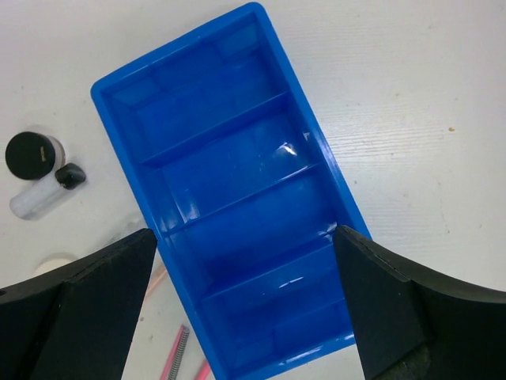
**Operator check: the blue tray at pixel (x=238, y=184) left or right of TCP?**
Left.

**Question for the scene: gripper goes 16in ahead in its facing direction — is the blue tray at pixel (x=238, y=184) still beyond it? Reply YES or NO.**
NO.

**My fingers vs the thin pink pencil at pixel (x=175, y=347): how far apart, left to right? Roughly is fine.**
Left 4in.

